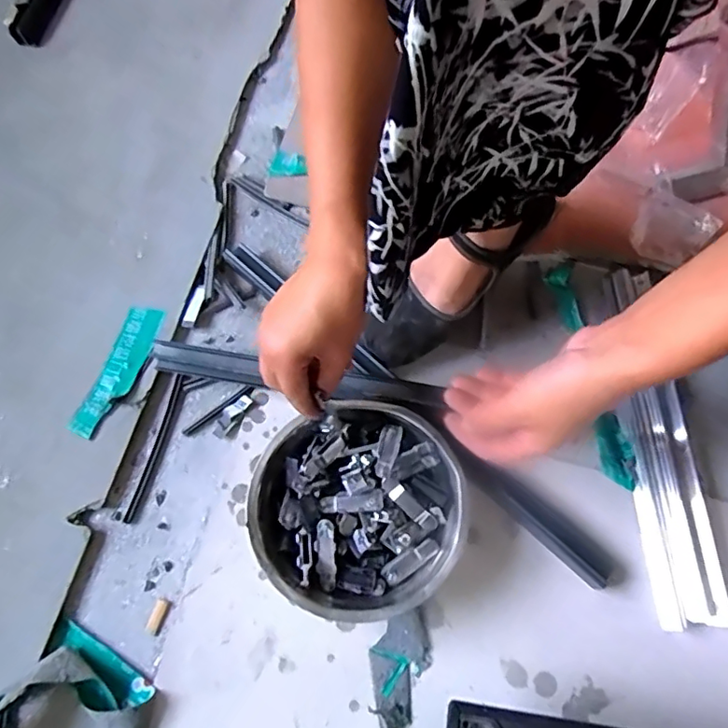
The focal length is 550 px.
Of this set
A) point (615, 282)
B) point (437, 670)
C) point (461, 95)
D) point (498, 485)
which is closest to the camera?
point (461, 95)

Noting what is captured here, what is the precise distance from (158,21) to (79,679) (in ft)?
2.575

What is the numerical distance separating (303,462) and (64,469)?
24.4cm

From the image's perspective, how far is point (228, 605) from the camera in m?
0.496

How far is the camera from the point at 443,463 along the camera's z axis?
0.484m

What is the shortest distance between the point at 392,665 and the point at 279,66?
69.9 cm

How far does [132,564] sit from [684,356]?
0.483 meters

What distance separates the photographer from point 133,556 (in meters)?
0.517

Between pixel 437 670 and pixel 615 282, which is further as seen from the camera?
pixel 615 282

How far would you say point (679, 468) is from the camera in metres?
0.510

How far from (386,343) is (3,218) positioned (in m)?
0.480

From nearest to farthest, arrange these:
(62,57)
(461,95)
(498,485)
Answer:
(461,95) < (498,485) < (62,57)

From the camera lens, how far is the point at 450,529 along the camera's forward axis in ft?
1.548

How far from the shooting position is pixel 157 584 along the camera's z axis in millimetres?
508

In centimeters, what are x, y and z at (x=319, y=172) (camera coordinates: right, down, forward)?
(-3.1, -13.2, 38.3)

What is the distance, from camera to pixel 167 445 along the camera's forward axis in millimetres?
554

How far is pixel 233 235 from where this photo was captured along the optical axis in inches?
24.64

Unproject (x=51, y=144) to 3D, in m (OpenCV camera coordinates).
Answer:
(-0.384, -0.271, 0.682)

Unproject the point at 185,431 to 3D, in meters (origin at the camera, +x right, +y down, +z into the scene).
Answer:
(-0.179, 0.068, 0.556)

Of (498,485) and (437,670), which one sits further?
(498,485)

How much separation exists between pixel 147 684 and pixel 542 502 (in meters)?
0.383

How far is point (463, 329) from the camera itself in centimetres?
57.8
